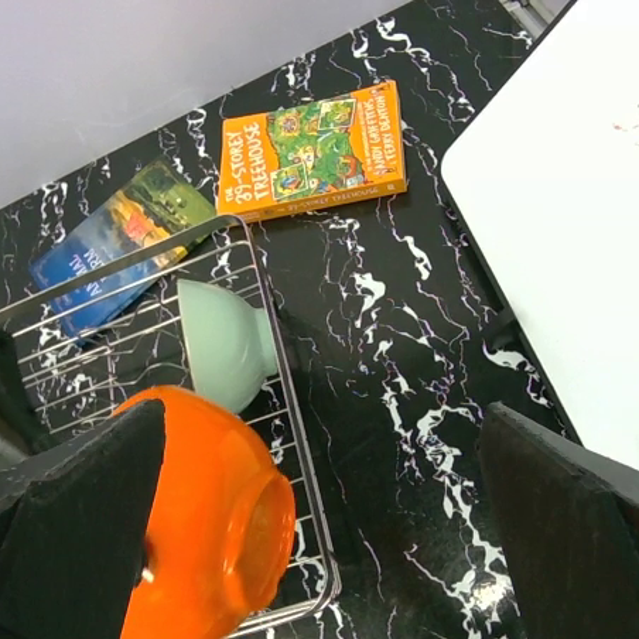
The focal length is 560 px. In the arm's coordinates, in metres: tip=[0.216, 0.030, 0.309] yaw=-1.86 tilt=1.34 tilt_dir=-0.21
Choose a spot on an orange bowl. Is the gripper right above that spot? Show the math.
Orange bowl: pixel (221, 526)
Where the gripper would land: (454, 543)
Offset right in the image ≈ -0.054 m
Offset up in the image ≈ -0.018 m (measured parallel to the ground, though from here the point appears above the landing spot)
Image right, in the arm's axes = (cos(yaw), sin(yaw)) = (cos(-1.86), sin(-1.86)) = (-0.285, -0.958)
Image up, in the arm's axes = (-sin(yaw), cos(yaw)) = (0.958, -0.285)
Move = offset right × image right + offset up × image up = -0.054 × (-0.285, -0.958) + (-0.018) × (0.958, -0.285) = (-0.002, 0.057) m
Goal = tip + move = (0.216, 0.030) + (-0.002, 0.057) = (0.214, 0.087) m
Length of the move = √((-0.002)² + 0.057²) = 0.057 m
Lined up (within 0.02 m)? 0.057 ≥ 0.02, so no
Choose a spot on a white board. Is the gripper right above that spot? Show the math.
White board: pixel (607, 183)
Where the gripper would land: (454, 543)
Offset right in the image ≈ 0.141 m
Offset up in the image ≈ 0.218 m
Image right, in the arm's axes = (cos(yaw), sin(yaw)) = (cos(-1.86), sin(-1.86)) = (-0.285, -0.958)
Image up, in the arm's axes = (-sin(yaw), cos(yaw)) = (0.958, -0.285)
Move = offset right × image right + offset up × image up = 0.141 × (-0.285, -0.958) + 0.218 × (0.958, -0.285) = (0.169, -0.197) m
Goal = tip + move = (0.216, 0.030) + (0.169, -0.197) = (0.385, -0.167) m
Length of the move = √(0.169² + (-0.197)²) = 0.260 m
Lined up (within 0.02 m)? 0.260 ≥ 0.02, so no
